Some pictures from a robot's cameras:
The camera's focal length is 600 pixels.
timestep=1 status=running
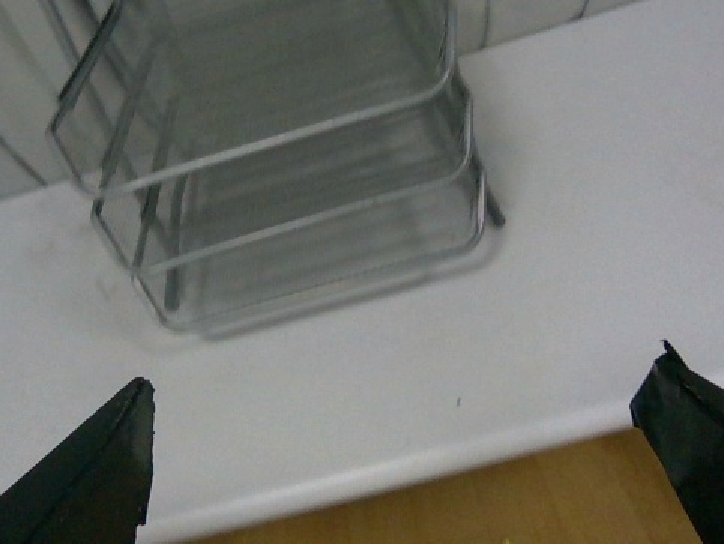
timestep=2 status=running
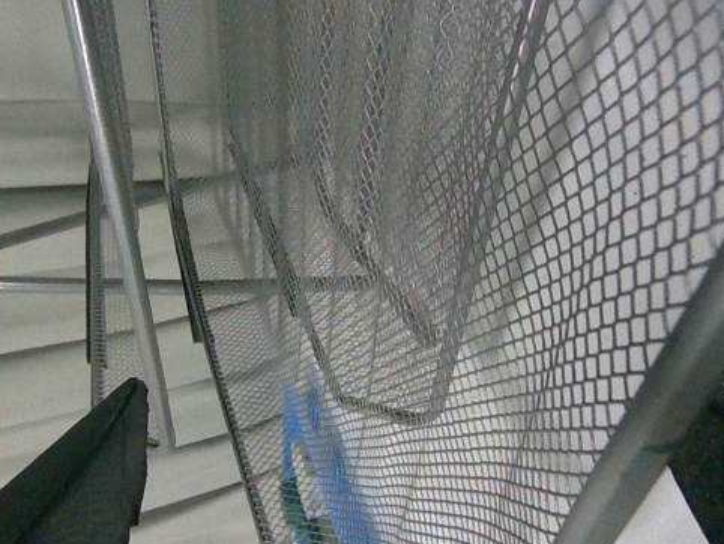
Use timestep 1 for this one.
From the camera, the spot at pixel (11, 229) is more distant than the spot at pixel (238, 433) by 26.4 centimetres.
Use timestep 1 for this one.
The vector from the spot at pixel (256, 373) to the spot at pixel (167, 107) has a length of 32.5 centimetres.
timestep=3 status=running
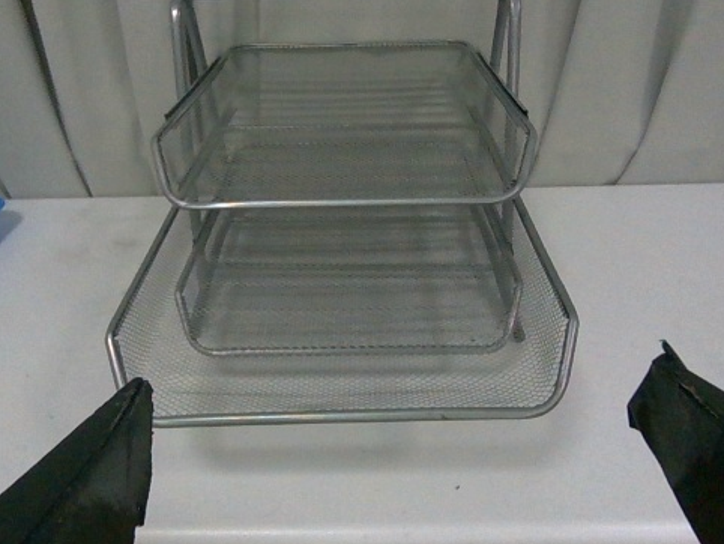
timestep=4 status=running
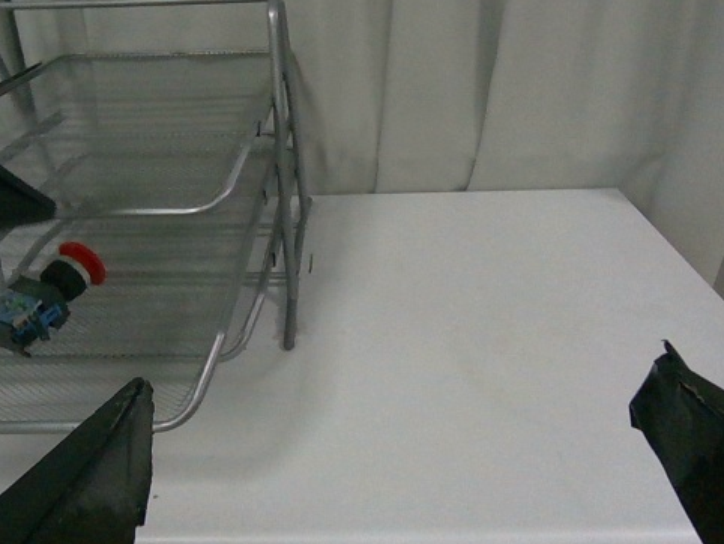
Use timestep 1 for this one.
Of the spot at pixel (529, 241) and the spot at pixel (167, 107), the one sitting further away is the spot at pixel (167, 107).
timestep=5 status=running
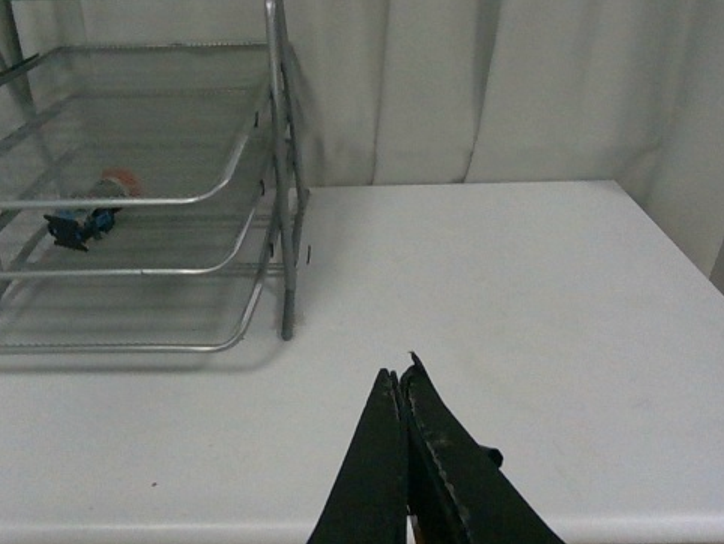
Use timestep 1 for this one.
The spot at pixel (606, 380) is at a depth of 37.7 centimetres.
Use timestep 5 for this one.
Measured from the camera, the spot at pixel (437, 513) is 7.5 centimetres away.
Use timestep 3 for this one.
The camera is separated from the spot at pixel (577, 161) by 75.9 centimetres.
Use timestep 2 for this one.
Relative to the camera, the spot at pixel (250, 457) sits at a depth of 27.2 centimetres.
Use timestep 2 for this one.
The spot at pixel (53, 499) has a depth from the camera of 7.1 centimetres.
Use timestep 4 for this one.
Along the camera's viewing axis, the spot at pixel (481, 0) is 63.3 centimetres out.
